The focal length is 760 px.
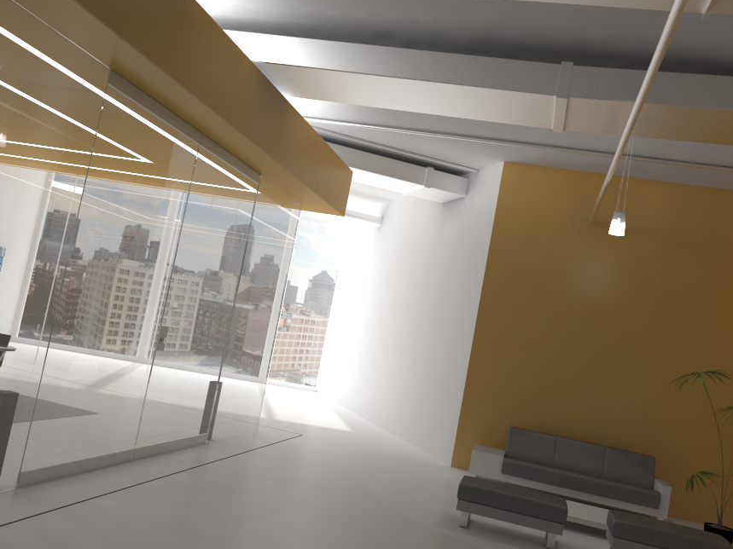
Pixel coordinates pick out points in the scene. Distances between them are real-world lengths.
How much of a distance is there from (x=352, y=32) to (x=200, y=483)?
4.54m

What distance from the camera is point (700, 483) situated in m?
10.2

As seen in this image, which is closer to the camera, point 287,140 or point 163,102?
point 163,102

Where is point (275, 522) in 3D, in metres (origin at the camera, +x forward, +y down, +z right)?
(6.08, 1.99, -0.73)

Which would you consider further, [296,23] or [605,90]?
[296,23]

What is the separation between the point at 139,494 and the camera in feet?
20.1

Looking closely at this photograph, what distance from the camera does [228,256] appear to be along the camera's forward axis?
869cm

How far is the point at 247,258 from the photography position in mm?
9251

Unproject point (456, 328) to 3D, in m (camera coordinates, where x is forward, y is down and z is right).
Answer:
(11.61, 0.83, 1.37)

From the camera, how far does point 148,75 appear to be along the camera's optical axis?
19.3ft

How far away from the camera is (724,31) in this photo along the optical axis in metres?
6.05

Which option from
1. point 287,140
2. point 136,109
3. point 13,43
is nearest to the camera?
point 13,43

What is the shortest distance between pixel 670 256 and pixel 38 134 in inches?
332

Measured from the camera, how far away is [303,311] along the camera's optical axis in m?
18.5

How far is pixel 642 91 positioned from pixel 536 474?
5.49 m

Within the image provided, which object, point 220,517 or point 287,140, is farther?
point 287,140

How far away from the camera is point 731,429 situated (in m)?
10.2

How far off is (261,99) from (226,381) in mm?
3556

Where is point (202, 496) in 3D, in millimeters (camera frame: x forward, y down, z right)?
(6451, 1895, -1398)

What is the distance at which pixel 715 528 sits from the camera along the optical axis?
25.3ft

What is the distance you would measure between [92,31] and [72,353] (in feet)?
8.32

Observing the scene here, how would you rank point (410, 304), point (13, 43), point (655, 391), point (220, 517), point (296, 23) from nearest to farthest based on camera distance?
point (13, 43) < point (220, 517) < point (296, 23) < point (655, 391) < point (410, 304)

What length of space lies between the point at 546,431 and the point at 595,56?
5.59 m
